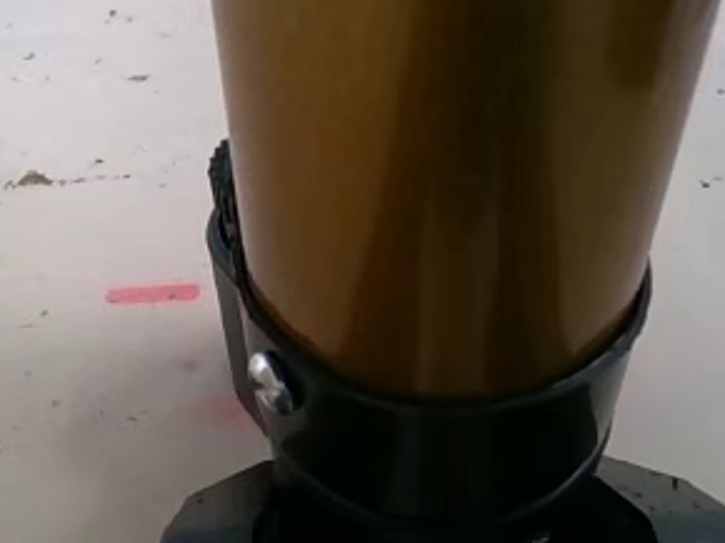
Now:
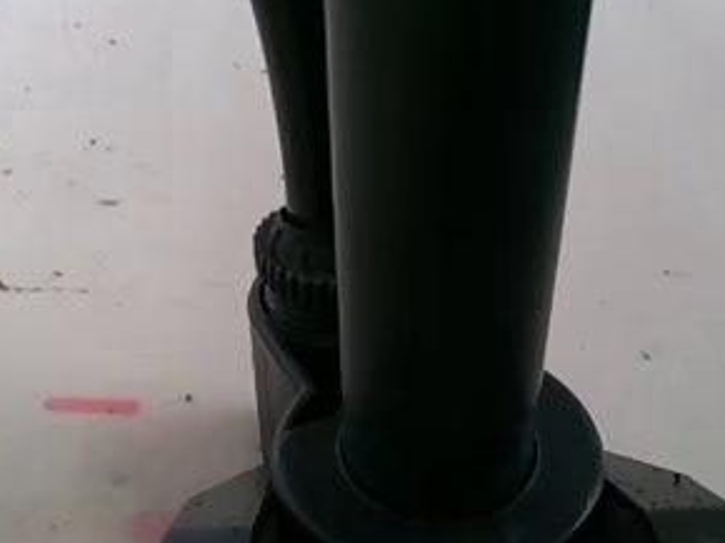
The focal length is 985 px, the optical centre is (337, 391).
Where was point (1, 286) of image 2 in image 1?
[44, 180]
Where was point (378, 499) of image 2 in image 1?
moved
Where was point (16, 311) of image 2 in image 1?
[62, 205]
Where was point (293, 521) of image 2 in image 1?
on the gripper
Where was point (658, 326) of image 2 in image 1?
[718, 151]
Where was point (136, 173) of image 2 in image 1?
[161, 42]
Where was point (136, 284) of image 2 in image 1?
[178, 162]
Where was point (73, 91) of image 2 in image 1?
out of view
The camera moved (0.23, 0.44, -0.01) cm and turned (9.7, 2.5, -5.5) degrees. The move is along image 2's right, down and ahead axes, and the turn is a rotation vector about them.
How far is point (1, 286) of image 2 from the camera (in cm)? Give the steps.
In image 1: (44, 180)
Lens distortion: small
Without the rotation = (44, 180) rotated by (-9.7, -2.5, 5.5) degrees = (18, 319)
Parallax in y = 319 - 286 = 33 px
Pixels from centre = 319 - 391 = -72 px
Depth = (focal length * move down - pixels from centre * move ahead) / parallax = (985 * 0.44 - (-72) * (-0.01)) / 33 = (433.4 - 0.72) / 33 = 432.68 / 33 = 13.1 cm
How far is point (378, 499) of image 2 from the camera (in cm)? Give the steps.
In image 1: it moved, so can't triangulate
Depth by eye: about 7.9 cm
